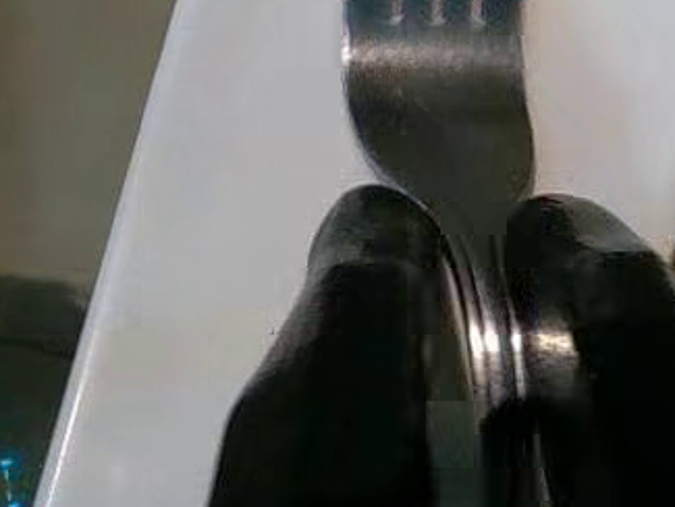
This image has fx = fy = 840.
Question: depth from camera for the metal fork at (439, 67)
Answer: 12.0 cm

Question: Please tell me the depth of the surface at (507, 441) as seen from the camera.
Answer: 9.7 cm

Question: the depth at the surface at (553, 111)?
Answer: 10.9 cm

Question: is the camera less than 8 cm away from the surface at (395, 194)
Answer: No

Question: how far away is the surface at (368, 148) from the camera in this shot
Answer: 11.2 cm

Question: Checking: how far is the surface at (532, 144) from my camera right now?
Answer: 11.8 cm

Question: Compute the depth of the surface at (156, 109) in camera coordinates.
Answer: 10.3 cm

